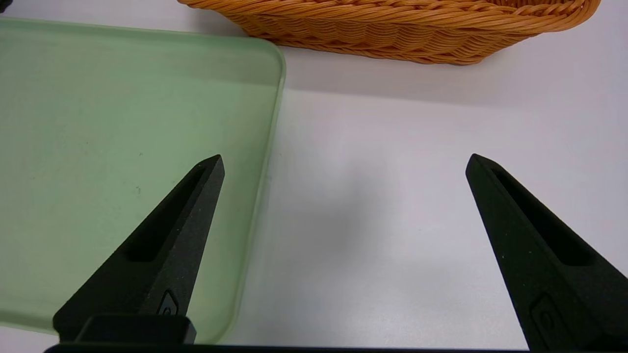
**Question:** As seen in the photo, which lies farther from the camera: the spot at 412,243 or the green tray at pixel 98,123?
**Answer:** The green tray at pixel 98,123

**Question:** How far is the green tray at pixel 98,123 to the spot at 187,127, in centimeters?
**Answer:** Approx. 8.5 centimeters

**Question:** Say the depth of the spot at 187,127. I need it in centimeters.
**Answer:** Approx. 28.8 centimeters

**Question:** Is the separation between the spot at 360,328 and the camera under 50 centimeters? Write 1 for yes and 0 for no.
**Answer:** 1

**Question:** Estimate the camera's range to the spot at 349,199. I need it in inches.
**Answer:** Approx. 10.3 inches

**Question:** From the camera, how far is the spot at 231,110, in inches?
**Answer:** Approx. 11.5 inches

